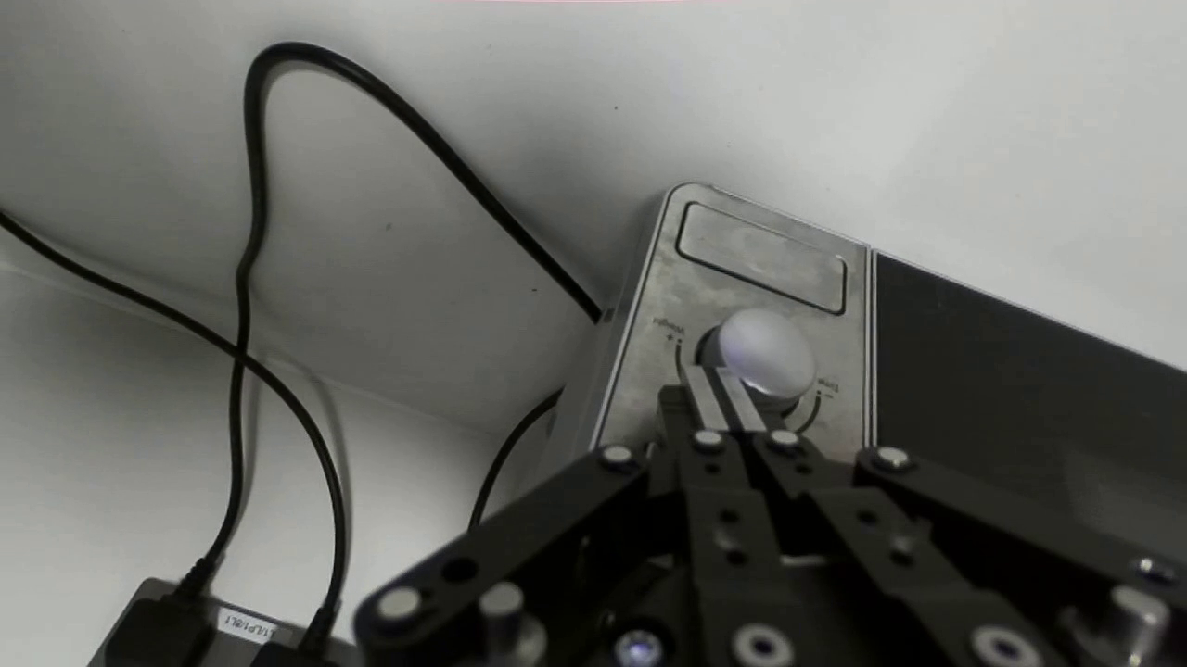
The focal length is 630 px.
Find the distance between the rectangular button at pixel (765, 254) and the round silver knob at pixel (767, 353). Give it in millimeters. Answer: 51
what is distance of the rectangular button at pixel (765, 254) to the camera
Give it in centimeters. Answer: 21.7
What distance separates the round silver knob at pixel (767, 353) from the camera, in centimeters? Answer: 17.9
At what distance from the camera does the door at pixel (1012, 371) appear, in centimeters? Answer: 21.8
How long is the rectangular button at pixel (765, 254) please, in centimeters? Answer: 6.1
